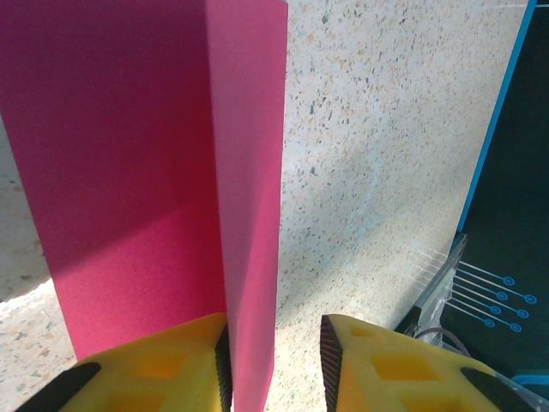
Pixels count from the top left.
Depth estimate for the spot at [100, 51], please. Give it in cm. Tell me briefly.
From the viewpoint of this photo, the spot at [100, 51] is 7.8 cm away.

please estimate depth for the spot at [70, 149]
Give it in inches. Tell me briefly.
In this image, the depth of the spot at [70, 149] is roughly 3.2 in.

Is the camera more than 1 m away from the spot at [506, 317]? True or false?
False

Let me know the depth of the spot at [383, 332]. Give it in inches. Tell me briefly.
The distance between the lens and the spot at [383, 332] is 3.0 in.

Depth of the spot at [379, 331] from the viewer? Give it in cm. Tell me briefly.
The spot at [379, 331] has a depth from the camera of 7.5 cm.

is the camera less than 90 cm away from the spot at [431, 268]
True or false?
True

